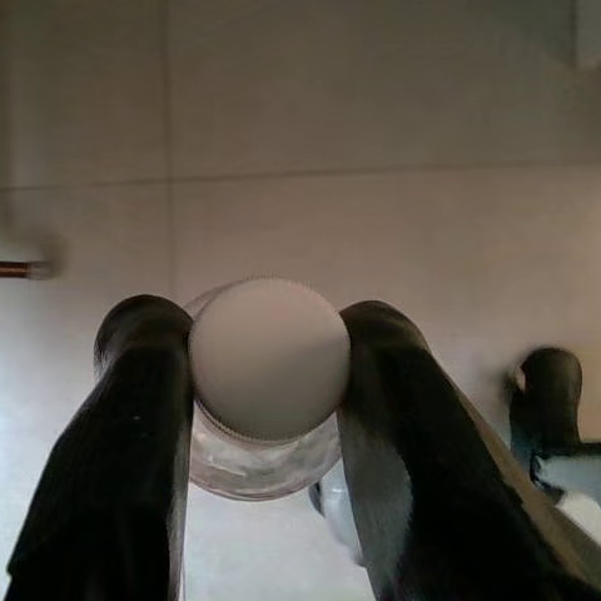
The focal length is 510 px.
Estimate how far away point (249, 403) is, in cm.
8.2
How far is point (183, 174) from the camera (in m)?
0.62
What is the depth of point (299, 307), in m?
0.09
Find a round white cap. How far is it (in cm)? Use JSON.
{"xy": [268, 341], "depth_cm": 8.5}
